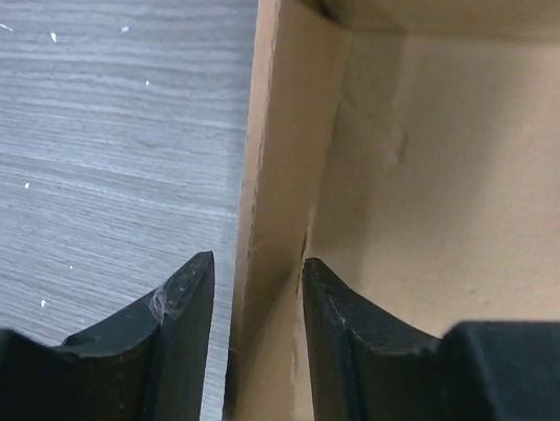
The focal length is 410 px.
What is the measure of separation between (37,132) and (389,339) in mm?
182

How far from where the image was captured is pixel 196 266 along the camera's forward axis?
130mm

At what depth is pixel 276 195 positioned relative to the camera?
121mm

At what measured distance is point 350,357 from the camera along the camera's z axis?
0.229 feet

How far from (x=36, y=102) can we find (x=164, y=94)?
0.224ft

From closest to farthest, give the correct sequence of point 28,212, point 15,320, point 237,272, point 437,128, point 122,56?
point 237,272 < point 437,128 < point 122,56 < point 28,212 < point 15,320

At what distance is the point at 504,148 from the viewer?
13.2 cm

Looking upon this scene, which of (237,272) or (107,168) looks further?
(107,168)

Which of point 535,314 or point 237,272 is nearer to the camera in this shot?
point 237,272

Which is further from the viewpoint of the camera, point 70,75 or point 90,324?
point 90,324

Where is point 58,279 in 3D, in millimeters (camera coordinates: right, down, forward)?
(-115, 36, 206)

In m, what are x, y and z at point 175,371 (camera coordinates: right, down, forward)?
(-0.022, 0.033, 0.084)

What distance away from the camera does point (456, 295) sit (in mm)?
146

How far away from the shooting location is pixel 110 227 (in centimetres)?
18.7

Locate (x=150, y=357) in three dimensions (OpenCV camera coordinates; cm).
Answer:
(-2.1, 2.4, 6.6)

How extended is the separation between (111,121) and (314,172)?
0.091 metres

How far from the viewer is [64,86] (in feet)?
0.570

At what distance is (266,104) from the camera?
0.102 m

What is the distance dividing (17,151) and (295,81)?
15.3 cm

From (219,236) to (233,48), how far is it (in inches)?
2.87

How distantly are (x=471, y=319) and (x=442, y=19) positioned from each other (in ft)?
0.325

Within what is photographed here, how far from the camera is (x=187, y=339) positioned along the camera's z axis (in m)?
0.096

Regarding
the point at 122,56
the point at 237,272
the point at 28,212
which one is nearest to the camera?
the point at 237,272
